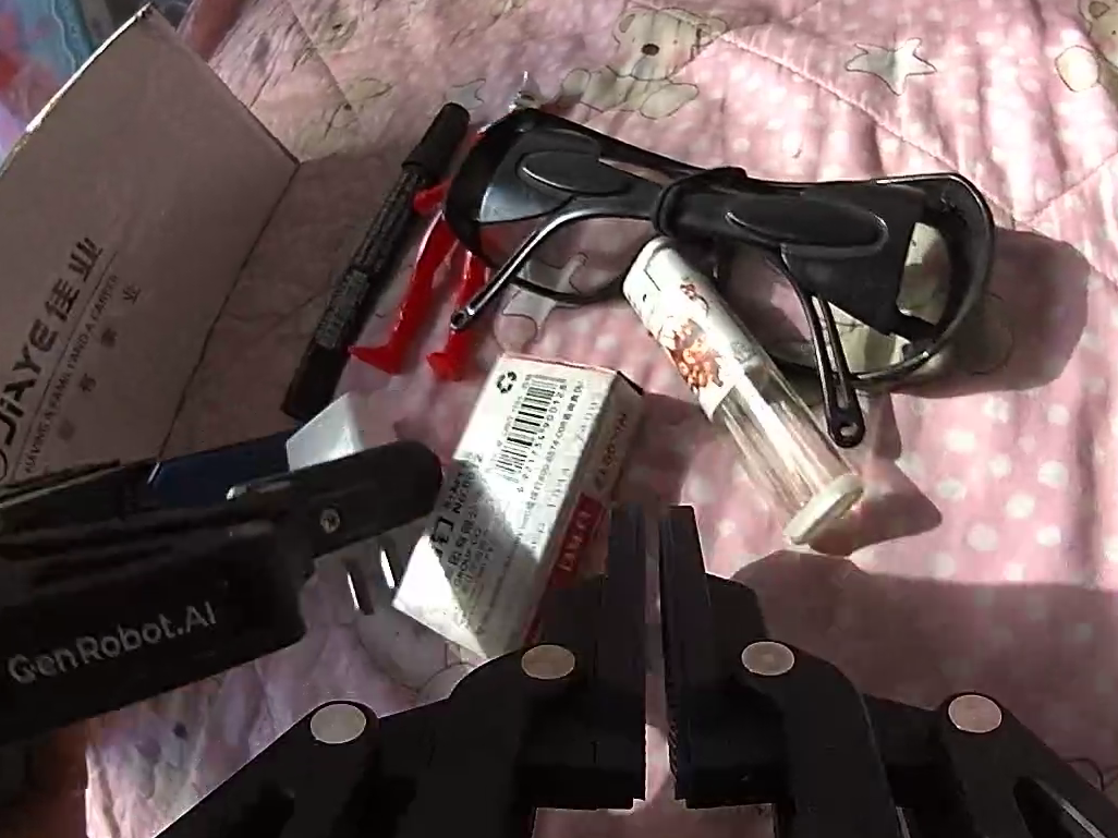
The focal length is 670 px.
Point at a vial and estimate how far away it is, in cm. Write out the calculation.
Location: (731, 380)
Endpoints: (704, 410), (774, 363)
Size in pixels = √((774 − 704)² + (410 − 363)²) = 84 px
Real size ≈ 1.8 cm
Distance = focal length × real size / size in pixels = 670 × 1.8 / 84 = 14.4 cm
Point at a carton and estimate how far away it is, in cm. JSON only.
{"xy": [524, 489], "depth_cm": 13.9}
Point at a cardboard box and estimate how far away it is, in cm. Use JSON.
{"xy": [132, 262], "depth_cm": 21.8}
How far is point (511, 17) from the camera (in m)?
0.288
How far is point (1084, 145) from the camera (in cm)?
14.4
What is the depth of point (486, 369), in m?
0.183
